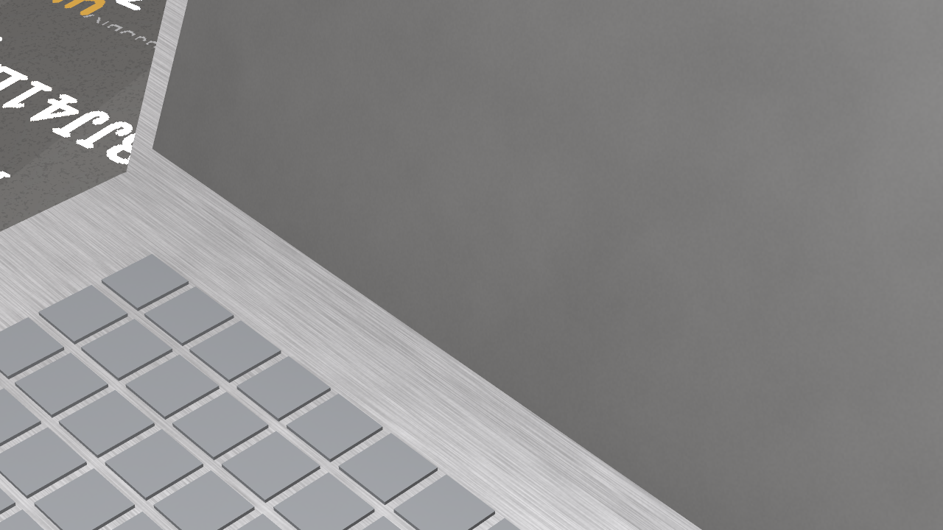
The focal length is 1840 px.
The distance from the camera to the point at [1, 279] comes out to forty-eight centimetres.
The point at [493, 467] has a depth from the camera of forty-two centimetres.
Along the camera's viewing axis, the point at [430, 517] is forty-one centimetres out.
The Euclidean distance from the point at [191, 57] to the point at [918, 17] measures twenty-two centimetres.
Between the point at [191, 57] and the point at [827, 98], the object deeper in the scene is the point at [191, 57].
In this image, the depth of the point at [918, 17] is roughly thirty-five centimetres.
The point at [225, 241] sits forty-nine centimetres from the camera.
